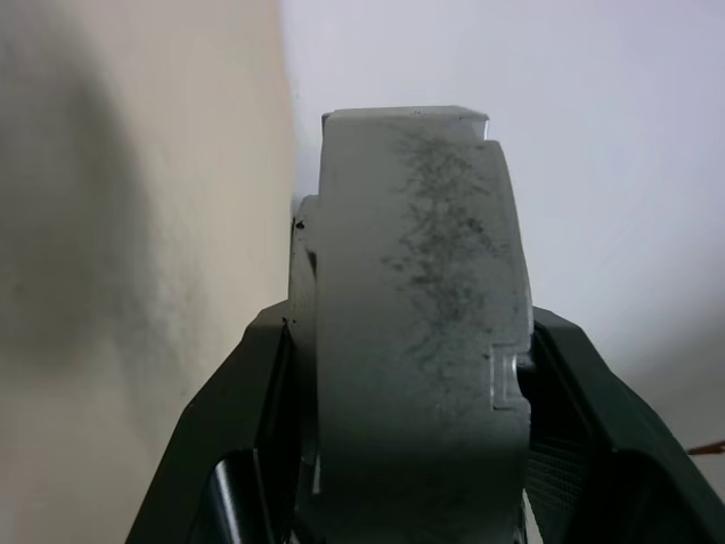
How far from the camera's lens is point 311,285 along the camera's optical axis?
7.4cm

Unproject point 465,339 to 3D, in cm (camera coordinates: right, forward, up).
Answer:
(1.5, 6.4, -1.0)

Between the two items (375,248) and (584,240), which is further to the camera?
(584,240)

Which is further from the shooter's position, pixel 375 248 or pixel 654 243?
pixel 654 243

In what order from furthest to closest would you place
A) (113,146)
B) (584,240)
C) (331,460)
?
(584,240), (113,146), (331,460)

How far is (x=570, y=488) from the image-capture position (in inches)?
2.42

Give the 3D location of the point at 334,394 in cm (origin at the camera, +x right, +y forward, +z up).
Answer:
(-0.4, 6.3, -1.7)

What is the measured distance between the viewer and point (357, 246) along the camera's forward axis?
6.8 centimetres

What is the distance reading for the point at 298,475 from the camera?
2.90 inches

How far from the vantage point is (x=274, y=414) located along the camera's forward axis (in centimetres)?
6.2

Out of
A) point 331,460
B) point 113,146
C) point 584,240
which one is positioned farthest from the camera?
point 584,240

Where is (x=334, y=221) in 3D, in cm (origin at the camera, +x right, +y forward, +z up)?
(-0.4, 7.0, 0.8)

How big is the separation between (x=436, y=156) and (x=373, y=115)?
0.048 ft

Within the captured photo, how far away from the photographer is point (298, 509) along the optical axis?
0.071 metres

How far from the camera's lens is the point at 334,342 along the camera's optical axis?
0.064m

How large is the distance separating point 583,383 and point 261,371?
4.6 centimetres

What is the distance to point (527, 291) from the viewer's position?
6.6 centimetres

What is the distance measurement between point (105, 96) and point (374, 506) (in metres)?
0.181

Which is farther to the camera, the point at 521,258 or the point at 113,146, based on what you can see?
the point at 113,146

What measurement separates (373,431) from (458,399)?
0.042 feet

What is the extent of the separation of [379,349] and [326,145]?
3.7 cm

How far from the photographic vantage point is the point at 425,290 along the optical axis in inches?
2.60
